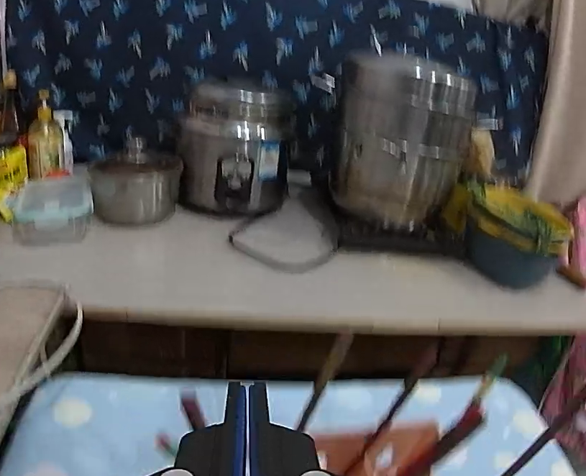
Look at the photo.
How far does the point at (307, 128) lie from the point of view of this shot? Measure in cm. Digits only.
112.6

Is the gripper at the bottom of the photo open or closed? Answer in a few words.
It looks closed

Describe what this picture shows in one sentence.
A blurry kitchen scene shows metal pots, a rice cooker, bottles and a food container on a pale counter in front of a dark blue patterned curtain, with a light blue spotted cloth and a gripper in the foreground.

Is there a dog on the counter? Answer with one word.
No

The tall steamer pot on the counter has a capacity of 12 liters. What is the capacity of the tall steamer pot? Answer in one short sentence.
The tall steamer pot holds 12 liters.

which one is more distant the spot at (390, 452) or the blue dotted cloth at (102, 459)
blue dotted cloth

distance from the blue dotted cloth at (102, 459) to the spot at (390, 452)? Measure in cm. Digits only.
29.5

